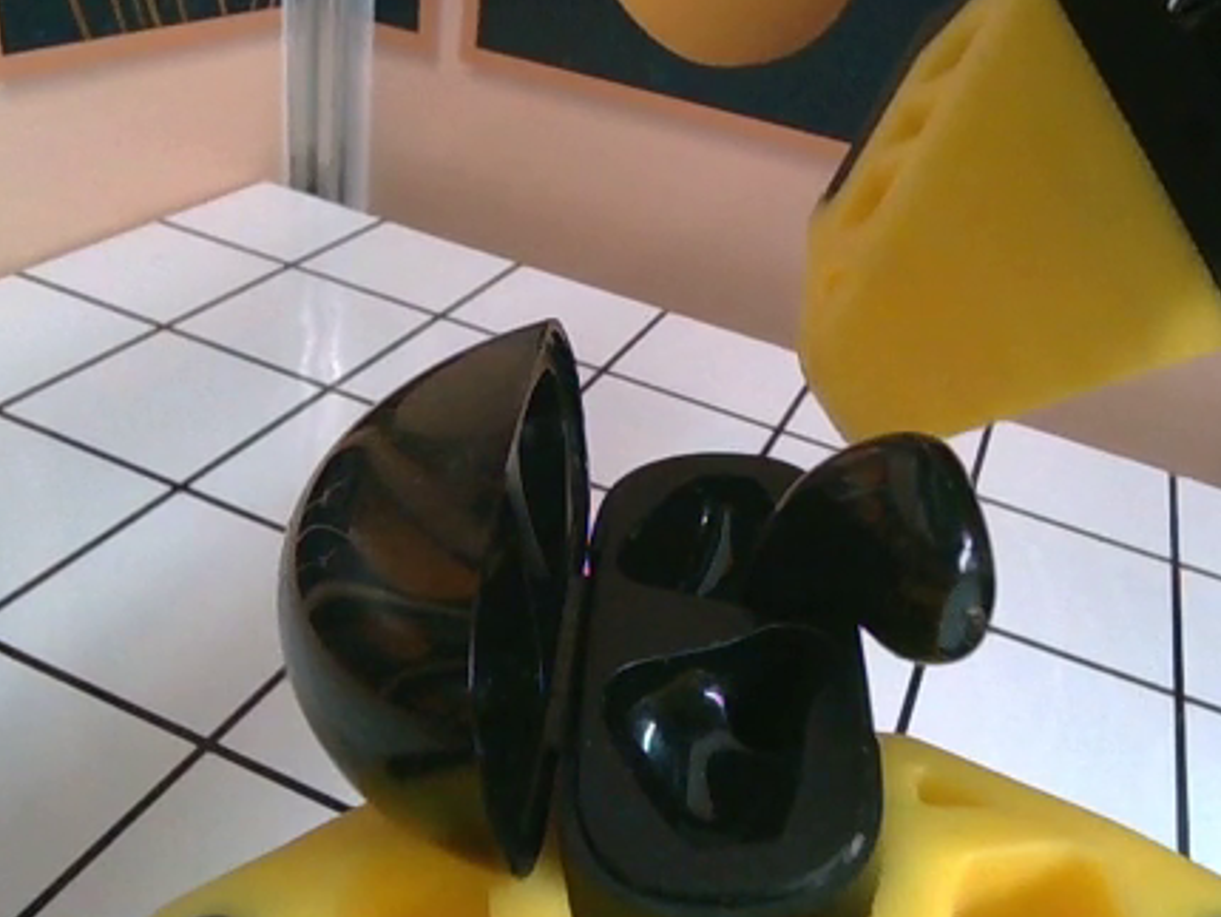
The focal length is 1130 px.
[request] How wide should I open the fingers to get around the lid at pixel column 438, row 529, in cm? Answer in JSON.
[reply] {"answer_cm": 2.1}
